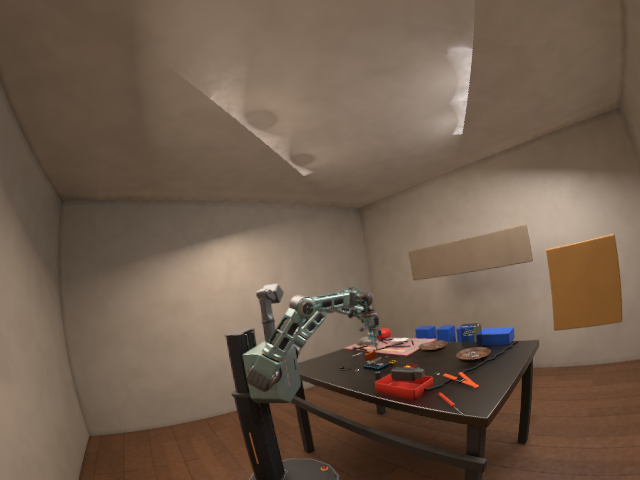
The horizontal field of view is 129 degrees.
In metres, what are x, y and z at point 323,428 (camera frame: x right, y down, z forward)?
(0.033, 1.798, 2.313)

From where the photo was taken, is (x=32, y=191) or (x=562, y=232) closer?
(x=32, y=191)

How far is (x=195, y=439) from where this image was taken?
2123 mm

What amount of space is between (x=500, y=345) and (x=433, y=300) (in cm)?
208.7

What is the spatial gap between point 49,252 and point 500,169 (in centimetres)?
480.3

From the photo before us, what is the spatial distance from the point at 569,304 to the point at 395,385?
1.176 meters

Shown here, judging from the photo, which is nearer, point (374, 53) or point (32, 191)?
point (374, 53)

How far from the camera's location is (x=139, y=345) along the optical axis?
243.5 centimetres

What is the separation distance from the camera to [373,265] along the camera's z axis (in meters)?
4.494

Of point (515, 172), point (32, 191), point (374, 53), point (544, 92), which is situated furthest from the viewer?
point (515, 172)

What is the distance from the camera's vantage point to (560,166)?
7.191 ft

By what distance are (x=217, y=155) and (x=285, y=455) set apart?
8.397 ft

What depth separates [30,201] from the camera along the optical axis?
52.59 inches

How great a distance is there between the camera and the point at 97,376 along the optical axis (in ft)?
6.777

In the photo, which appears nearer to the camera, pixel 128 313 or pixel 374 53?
pixel 374 53

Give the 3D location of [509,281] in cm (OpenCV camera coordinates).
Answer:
(216.9, 47.5, 274.5)

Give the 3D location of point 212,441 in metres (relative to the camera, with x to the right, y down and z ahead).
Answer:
(-1.023, 1.918, 2.108)

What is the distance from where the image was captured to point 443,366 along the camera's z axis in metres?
1.488

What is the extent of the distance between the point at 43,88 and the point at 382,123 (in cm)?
230.7

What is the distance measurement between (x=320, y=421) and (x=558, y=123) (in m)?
3.896

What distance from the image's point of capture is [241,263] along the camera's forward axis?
334.5cm

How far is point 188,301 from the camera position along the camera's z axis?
113.03 inches

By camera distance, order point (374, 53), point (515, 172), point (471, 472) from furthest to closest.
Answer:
point (515, 172)
point (374, 53)
point (471, 472)
